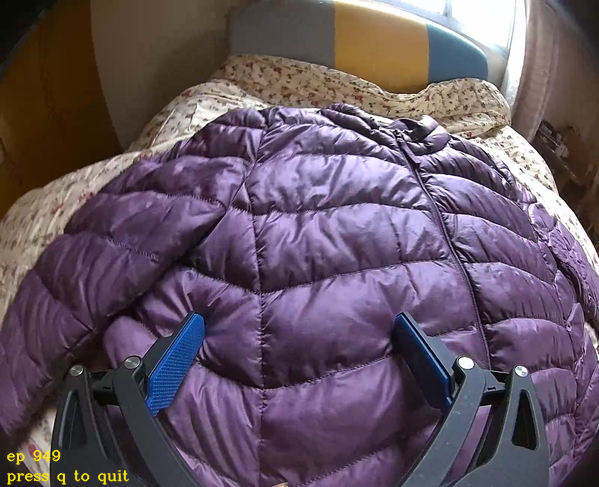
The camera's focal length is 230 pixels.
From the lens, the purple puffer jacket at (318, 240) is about 13.9 cm away.
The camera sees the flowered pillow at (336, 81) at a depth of 61.5 cm.
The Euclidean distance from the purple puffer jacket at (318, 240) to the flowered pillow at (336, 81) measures 74.7 cm.
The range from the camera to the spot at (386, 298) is 11.8 cm.
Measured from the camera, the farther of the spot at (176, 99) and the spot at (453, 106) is the spot at (453, 106).
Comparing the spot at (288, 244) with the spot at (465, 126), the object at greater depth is the spot at (465, 126).
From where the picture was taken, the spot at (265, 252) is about 12.9 cm away.
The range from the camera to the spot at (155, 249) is 11.1 cm.
